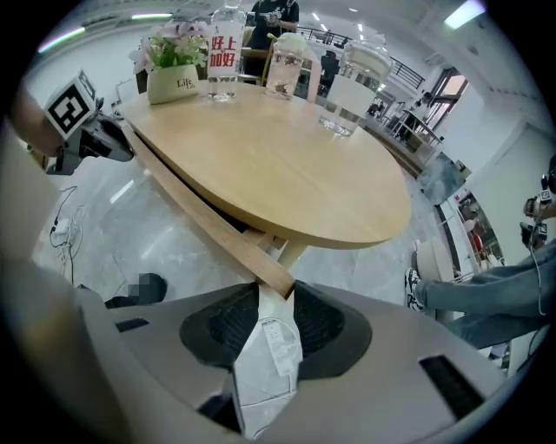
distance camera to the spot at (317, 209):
9.6cm
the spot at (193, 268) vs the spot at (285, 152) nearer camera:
the spot at (285, 152)
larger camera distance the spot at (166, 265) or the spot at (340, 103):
the spot at (166, 265)
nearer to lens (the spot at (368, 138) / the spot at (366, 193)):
the spot at (366, 193)
